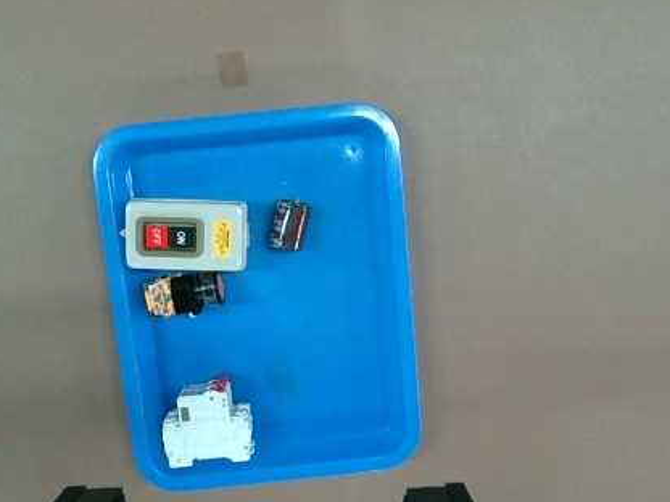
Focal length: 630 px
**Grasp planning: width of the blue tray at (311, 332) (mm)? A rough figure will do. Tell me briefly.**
Approximately 260mm.

